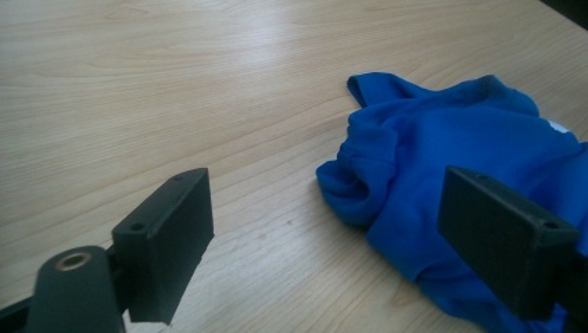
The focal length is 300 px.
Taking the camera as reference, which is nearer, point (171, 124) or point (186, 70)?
point (171, 124)

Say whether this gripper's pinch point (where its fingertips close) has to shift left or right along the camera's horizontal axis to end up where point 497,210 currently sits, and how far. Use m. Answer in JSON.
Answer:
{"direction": "right", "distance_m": 0.040}

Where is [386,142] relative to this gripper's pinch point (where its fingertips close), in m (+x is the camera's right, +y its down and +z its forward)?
(0.037, -0.020, 0.038)

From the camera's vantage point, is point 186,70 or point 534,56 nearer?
point 186,70

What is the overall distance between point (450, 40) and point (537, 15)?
0.595 ft

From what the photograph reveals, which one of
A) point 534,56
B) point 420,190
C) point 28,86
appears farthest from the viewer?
point 534,56

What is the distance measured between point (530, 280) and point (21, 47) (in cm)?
29.9

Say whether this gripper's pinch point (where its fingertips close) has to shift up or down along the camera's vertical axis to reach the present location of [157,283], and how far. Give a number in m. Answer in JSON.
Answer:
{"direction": "down", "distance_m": 0.018}

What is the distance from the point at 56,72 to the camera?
201mm

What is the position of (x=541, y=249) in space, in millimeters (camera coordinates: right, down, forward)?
(52, 17, 63)

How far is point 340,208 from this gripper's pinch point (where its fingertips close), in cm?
5.3

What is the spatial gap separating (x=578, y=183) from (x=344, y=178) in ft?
0.348

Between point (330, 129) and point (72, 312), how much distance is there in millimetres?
186

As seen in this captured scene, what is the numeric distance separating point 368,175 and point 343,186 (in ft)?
0.073

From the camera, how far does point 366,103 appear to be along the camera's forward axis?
0.227 m

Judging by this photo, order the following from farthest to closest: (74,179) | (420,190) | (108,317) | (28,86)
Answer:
(28,86)
(74,179)
(420,190)
(108,317)

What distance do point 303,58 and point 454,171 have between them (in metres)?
0.194

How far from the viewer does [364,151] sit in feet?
0.505

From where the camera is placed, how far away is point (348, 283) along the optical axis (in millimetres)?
161

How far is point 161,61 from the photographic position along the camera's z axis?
22.3 cm

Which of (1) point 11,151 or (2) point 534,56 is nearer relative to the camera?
(1) point 11,151

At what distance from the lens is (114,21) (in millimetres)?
238

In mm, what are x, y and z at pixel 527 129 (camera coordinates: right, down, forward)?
(129, -21, 165)

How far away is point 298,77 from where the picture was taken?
24.1cm

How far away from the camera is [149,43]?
0.759 ft

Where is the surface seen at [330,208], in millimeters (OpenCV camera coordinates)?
(22, 25, 183)

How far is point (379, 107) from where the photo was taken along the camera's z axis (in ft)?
0.639
